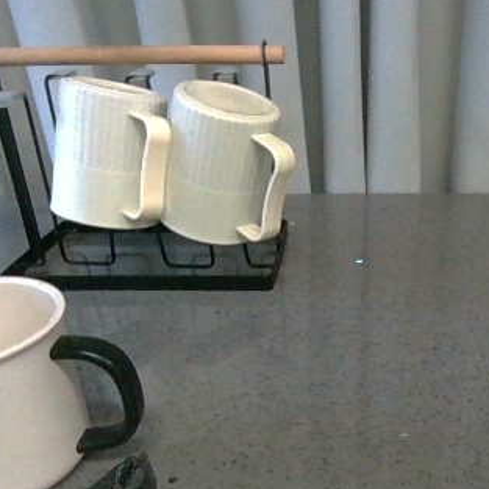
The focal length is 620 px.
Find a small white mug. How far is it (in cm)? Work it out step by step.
Location: (111, 133)
Edge pixels: (106, 227), (115, 82)
Size in the image = √((115 - 106)² + (227 - 82)²) = 145 px
True size ≈ 10.3 cm
Distance = focal length · true size / size in the image = 620 · 10.3 / 145 = 44.0 cm
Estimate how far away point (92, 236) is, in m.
0.608
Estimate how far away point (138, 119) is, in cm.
43.3
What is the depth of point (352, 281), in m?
0.523
